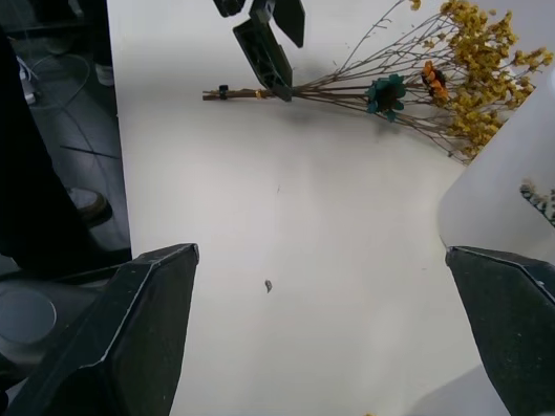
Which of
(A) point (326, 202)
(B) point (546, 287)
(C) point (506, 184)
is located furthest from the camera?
(A) point (326, 202)

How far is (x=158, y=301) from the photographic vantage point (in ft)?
0.248

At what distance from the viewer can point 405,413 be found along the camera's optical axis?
246 mm

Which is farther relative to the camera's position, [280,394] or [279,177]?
[279,177]

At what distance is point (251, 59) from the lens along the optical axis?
31.6 centimetres

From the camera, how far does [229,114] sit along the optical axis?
0.377 m

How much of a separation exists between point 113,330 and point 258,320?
0.218m

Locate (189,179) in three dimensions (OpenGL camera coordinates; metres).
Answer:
(-0.070, 0.022, -0.333)

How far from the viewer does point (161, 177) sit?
33.2cm

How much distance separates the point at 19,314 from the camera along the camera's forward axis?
356 millimetres

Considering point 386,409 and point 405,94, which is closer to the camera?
point 386,409

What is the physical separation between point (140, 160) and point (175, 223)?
0.223 ft

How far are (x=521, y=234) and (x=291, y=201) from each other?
16.2 cm

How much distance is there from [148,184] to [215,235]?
70 millimetres

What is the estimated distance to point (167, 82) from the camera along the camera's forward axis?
39.2 cm

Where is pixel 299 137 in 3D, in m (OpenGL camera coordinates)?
(0.020, 0.062, -0.369)

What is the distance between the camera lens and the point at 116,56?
0.405 meters

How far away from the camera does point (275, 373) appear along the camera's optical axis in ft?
0.835

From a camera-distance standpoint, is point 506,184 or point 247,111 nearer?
point 506,184

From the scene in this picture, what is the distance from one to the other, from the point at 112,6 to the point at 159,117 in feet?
0.565

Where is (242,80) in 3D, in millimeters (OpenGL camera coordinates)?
(-33, 123, -403)

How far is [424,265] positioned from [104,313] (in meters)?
0.279

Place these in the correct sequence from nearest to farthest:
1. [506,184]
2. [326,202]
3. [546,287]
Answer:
[546,287]
[506,184]
[326,202]
